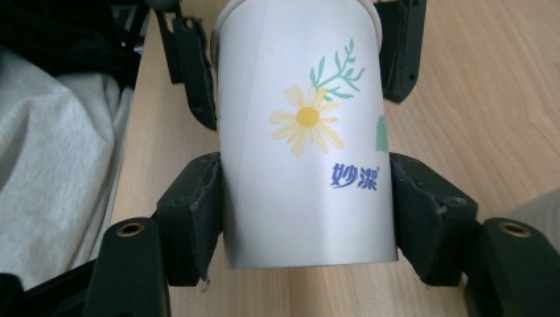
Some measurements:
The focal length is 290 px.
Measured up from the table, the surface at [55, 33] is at 4cm.
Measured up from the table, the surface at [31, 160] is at 3cm.
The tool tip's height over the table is 8cm.
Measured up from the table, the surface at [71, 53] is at 2cm.
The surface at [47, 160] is 3cm above the table.
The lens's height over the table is 18cm.
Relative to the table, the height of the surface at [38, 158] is 3cm.
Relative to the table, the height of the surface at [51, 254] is 2cm.
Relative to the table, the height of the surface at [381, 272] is 0cm.
